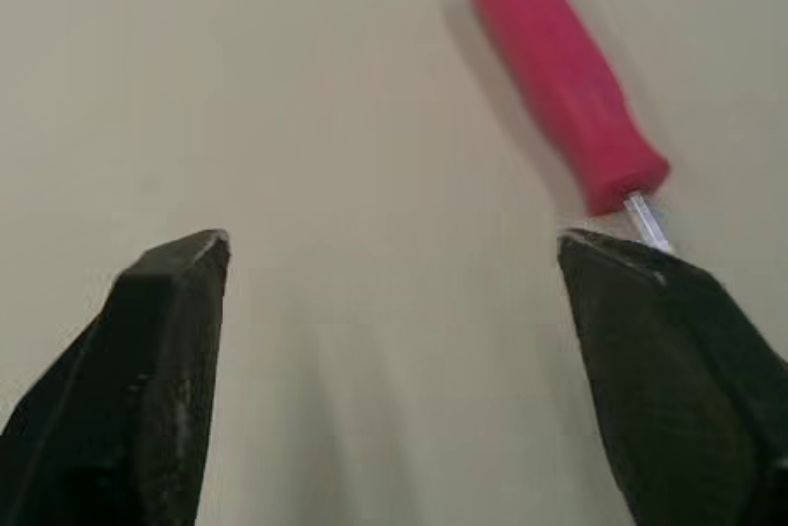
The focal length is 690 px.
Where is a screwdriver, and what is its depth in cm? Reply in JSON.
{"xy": [560, 89], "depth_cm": 17.0}
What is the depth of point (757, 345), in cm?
6.5
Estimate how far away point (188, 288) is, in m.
0.077
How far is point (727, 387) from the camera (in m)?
0.061
